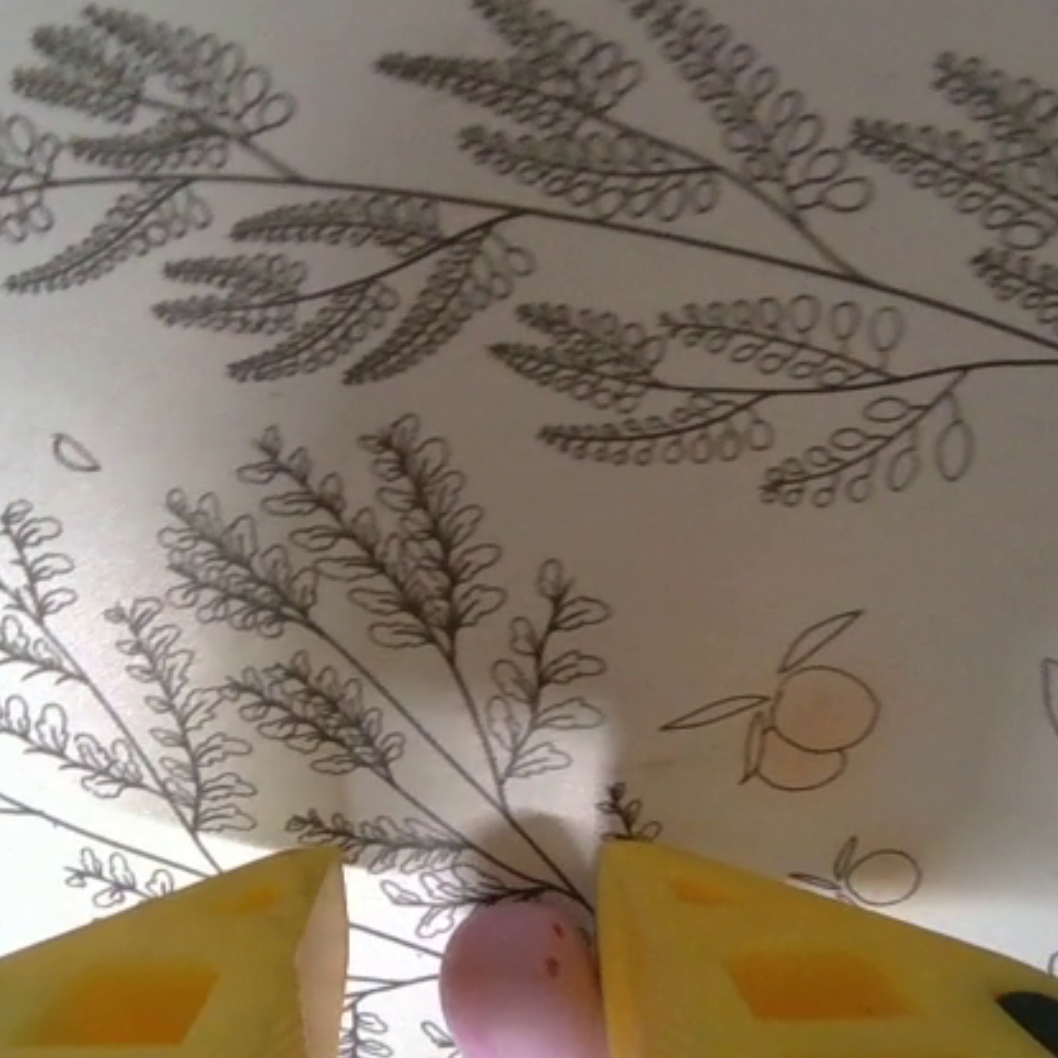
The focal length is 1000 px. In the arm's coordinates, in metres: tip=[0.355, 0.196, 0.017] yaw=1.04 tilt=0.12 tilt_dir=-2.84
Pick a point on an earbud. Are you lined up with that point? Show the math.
Earbud: pixel (523, 1013)
Where the gripper would land: (474, 857)
Error right in the picture ≈ 0.005 m
Error up in the picture ≈ -0.010 m
Picture right, in the arm's axes = (cos(yaw), sin(yaw)) = (cos(1.04), sin(1.04)) = (0.506, 0.862)
Picture up, in the arm's axes = (-sin(yaw), cos(yaw)) = (-0.862, 0.506)
Move = error right × picture right + error up × picture up = 0.005 × (0.506, 0.862) + (-0.010) × (-0.862, 0.506) = (0.011, -0.001) m
New position = tip + move = (0.355, 0.196) + (0.011, -0.001) = (0.366, 0.195) m
Length of the move = √(0.011² + (-0.001)²) = 0.011 m
Lined up (within 0.02 m)? 0.011 < 0.02, so yes
